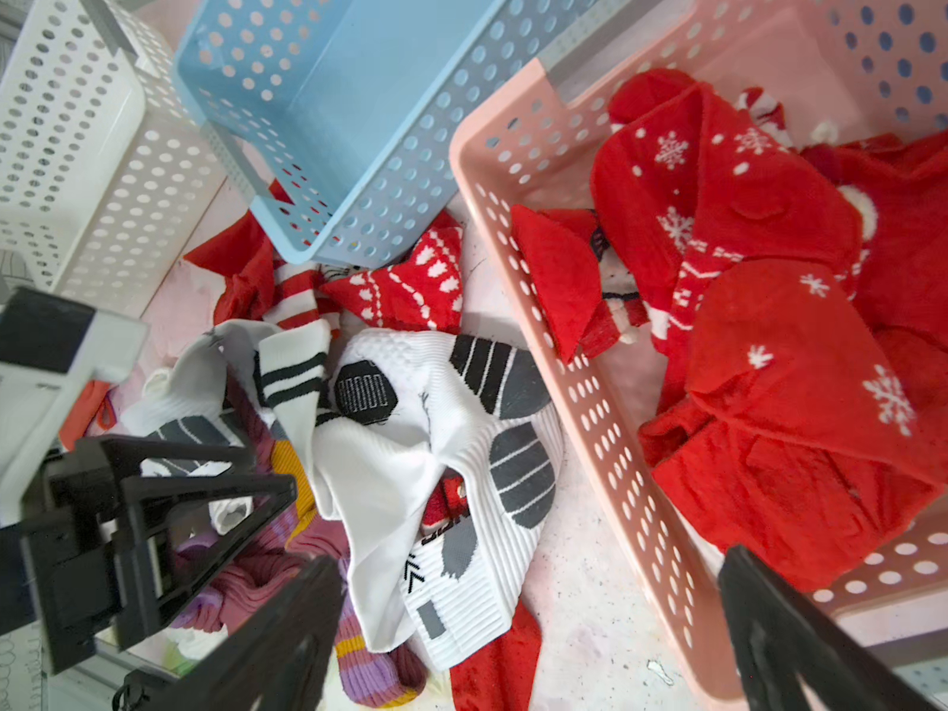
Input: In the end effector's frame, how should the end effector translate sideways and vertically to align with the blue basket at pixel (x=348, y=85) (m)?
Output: To center the blue basket at pixel (x=348, y=85) on the tool axis, the gripper moves 0.15 m to the left and 0.12 m up.
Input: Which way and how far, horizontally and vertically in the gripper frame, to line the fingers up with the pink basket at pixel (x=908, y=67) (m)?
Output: The gripper should go 0.17 m to the right and 0.11 m up.
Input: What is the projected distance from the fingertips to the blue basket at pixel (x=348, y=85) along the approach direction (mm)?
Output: Around 333 mm to go.
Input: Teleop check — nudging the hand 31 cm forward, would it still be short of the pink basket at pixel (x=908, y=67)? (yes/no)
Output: no
